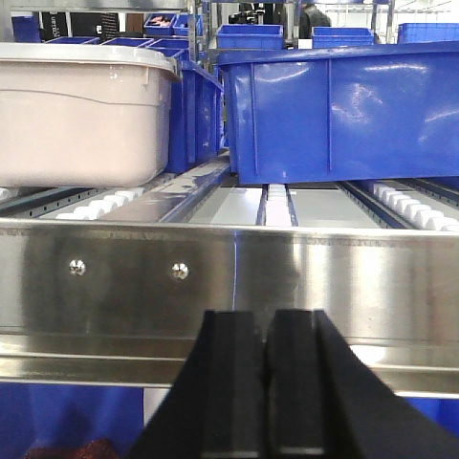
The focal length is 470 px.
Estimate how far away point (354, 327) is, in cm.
25.7
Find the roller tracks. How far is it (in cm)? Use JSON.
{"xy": [97, 205], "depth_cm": 47.5}
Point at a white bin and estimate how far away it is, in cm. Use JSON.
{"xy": [54, 115], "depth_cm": 49.9}
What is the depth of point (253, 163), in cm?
65.0
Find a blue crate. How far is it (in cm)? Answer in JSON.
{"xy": [394, 111], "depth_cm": 61.6}
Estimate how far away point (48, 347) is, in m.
0.262
